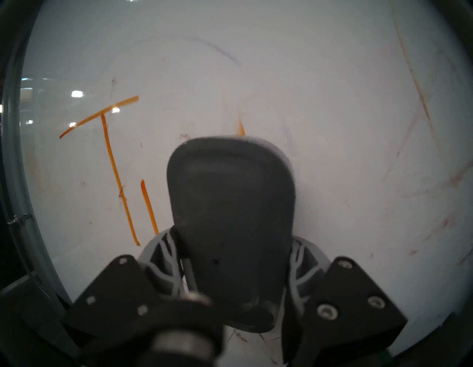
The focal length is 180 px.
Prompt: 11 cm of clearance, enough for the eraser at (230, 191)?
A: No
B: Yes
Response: B

